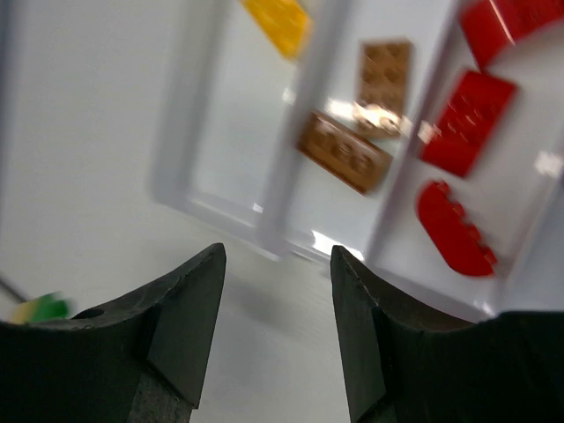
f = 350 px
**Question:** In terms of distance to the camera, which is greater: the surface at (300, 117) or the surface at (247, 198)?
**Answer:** The surface at (247, 198)

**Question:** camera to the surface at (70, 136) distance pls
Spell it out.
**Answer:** Three hundred eighty-six millimetres

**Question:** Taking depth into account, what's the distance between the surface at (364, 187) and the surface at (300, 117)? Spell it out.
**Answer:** Sixty-six millimetres

